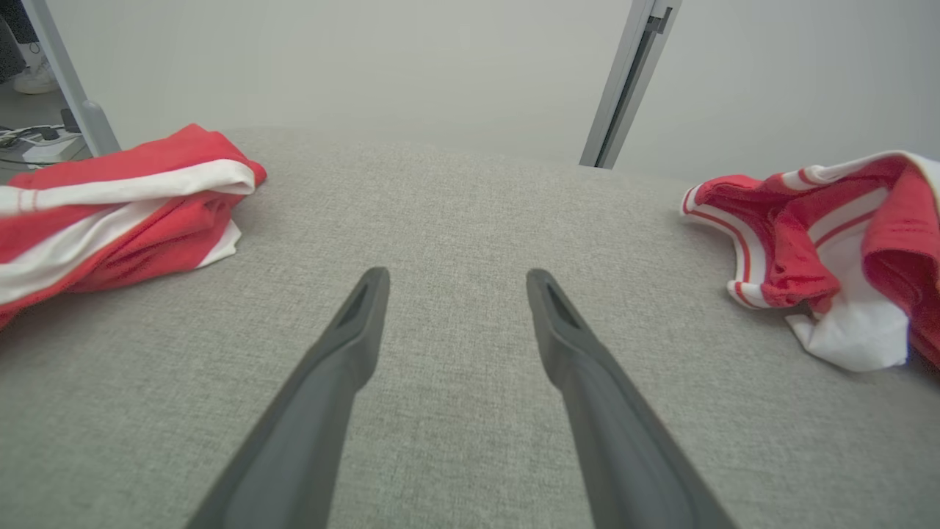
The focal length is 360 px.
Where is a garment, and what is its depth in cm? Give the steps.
Location: (830, 226)
Endpoints: (808, 167), (823, 359)
Span in pixels = sqrt((823 - 808)**2 + (359 - 167)**2) = 193 px
Physical span ~ 10.4 cm
Distance = focal length * physical span / span in pixels = 360 * 10.4 / 193 = 19.4 cm
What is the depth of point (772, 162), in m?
0.618
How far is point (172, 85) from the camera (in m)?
0.667
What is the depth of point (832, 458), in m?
0.149
